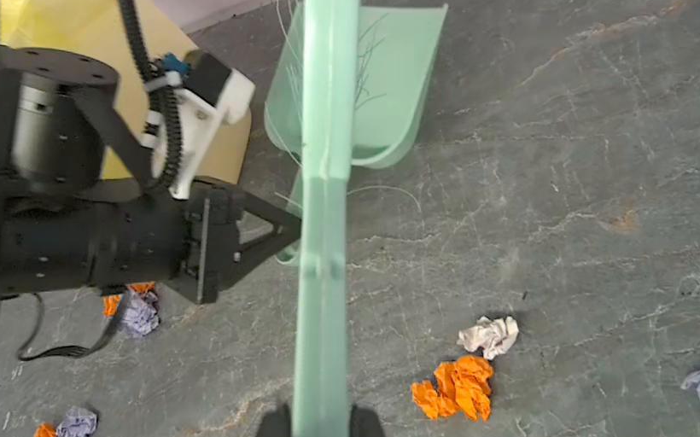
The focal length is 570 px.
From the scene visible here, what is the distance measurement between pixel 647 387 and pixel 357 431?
324 millimetres

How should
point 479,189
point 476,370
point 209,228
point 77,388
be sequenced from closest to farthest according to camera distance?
point 209,228 → point 476,370 → point 479,189 → point 77,388

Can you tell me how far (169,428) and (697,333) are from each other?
410 mm

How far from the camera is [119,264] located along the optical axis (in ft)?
1.10

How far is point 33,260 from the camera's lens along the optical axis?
30.3 centimetres

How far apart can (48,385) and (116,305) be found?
0.391ft

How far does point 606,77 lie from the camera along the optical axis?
0.43 metres

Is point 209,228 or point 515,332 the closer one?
point 209,228

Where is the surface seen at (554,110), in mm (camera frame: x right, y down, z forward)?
(155, -80, 443)

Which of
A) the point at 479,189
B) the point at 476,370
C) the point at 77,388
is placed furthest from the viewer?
the point at 77,388

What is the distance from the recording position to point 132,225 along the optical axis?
335mm

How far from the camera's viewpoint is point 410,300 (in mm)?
451

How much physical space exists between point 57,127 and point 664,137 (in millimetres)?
376

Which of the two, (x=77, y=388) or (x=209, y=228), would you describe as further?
(x=77, y=388)

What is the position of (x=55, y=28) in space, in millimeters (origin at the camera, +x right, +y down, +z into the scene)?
(-218, -132, 395)

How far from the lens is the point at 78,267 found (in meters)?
0.32

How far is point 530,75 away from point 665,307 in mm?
188

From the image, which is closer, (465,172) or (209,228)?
(209,228)

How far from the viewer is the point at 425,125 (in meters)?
0.50

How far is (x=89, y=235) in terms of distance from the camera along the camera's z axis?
318 millimetres

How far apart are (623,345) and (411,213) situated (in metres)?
0.17

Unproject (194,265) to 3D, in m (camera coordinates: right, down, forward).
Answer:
(-0.097, 0.024, 0.361)

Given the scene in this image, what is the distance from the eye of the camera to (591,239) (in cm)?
39.9
